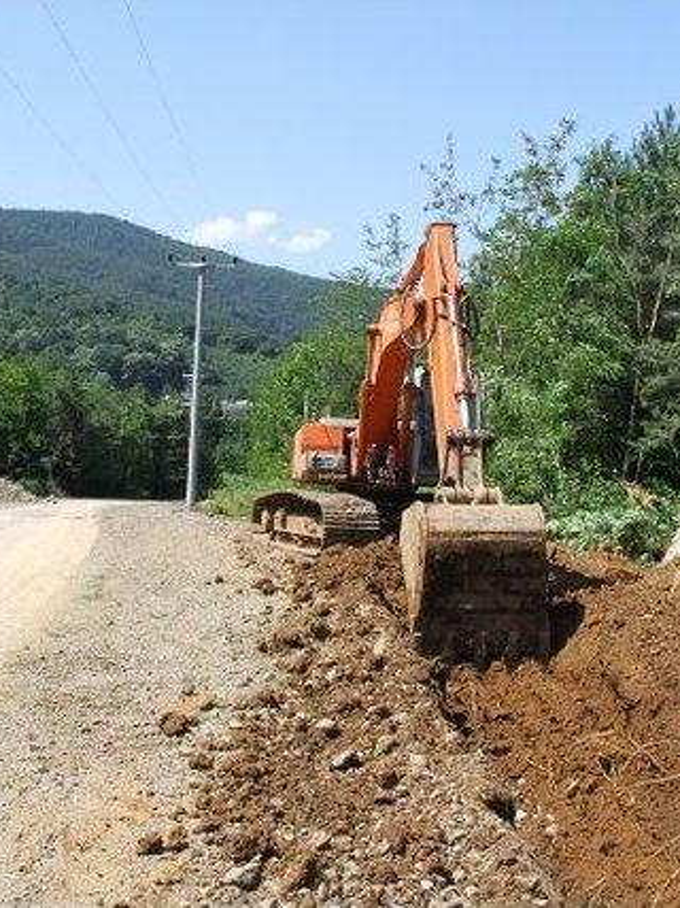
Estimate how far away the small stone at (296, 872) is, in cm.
538.9
